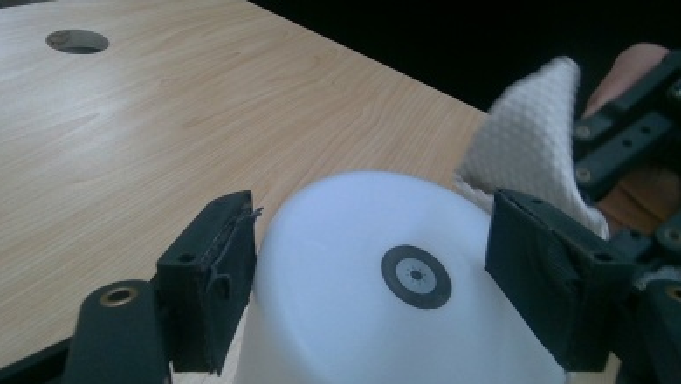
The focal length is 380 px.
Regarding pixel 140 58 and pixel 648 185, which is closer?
pixel 648 185

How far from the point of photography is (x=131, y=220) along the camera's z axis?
0.228m

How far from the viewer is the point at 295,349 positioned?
86 mm

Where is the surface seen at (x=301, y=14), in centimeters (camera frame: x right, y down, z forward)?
(-6.2, -27.8, 59.4)

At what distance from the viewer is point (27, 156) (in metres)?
0.242

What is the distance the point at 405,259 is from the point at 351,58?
1.359 ft

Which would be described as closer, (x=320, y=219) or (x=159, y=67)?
(x=320, y=219)

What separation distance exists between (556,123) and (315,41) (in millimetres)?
405

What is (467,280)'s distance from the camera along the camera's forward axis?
0.302 ft

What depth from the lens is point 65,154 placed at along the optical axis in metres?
0.251

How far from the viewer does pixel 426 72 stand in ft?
1.850

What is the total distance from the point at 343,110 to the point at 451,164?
0.389 feet

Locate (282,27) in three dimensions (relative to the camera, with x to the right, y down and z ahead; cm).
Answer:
(-7.7, -21.6, 49.4)

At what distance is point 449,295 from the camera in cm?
9.0

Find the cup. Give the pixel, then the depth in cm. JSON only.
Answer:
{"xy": [381, 292], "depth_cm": 10.0}

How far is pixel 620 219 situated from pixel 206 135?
0.276m

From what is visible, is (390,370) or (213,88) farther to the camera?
(213,88)

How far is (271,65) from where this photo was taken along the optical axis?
1.356 ft
